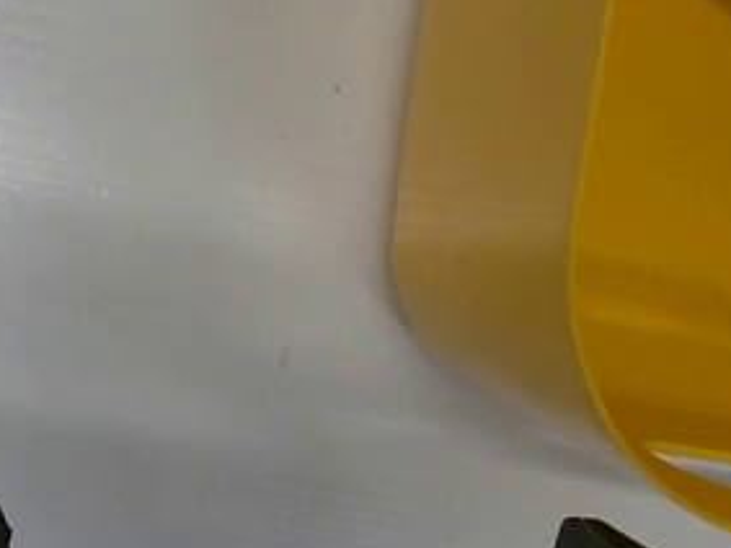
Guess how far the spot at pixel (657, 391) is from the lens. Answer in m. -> 0.312
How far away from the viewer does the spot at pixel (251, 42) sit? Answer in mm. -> 269
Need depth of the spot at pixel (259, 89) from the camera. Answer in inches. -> 10.6
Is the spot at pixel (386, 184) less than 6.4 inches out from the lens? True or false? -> false
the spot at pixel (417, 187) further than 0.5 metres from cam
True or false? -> false
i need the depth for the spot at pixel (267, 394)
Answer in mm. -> 273
